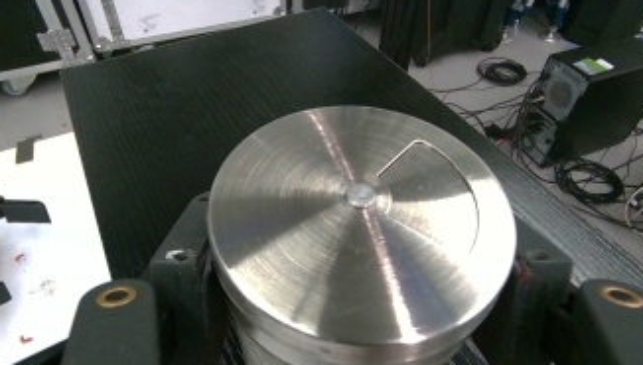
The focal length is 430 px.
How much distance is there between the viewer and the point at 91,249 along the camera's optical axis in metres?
0.429

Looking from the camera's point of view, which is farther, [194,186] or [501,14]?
[501,14]

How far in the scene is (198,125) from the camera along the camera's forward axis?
0.239 meters

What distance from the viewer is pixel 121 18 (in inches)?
67.02

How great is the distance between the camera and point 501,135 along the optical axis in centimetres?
166.3

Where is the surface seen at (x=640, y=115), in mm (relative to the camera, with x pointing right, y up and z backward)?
(1109, 233, -1553)

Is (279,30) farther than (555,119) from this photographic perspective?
No

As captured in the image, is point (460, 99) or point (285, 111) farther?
point (460, 99)

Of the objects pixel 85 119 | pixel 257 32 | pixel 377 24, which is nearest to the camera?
pixel 85 119

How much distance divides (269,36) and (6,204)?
0.296 m

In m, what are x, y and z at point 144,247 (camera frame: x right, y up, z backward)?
(-0.076, -0.028, -0.179)

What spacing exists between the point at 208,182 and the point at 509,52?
7.272ft

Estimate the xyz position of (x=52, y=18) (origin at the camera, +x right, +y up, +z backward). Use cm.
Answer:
(-98.4, 59.9, -152.4)

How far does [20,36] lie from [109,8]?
0.333 metres

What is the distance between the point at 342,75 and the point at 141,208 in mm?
151

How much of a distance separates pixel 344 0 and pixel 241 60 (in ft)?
6.145

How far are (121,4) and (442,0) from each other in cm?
129.4

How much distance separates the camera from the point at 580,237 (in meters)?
0.194

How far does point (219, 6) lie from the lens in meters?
1.871

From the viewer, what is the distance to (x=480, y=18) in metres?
1.975

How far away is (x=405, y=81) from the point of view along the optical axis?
10.86 inches

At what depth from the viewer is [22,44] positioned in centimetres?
153.3

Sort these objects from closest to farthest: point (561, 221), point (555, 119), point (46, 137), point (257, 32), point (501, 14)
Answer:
point (561, 221) < point (257, 32) < point (555, 119) < point (46, 137) < point (501, 14)
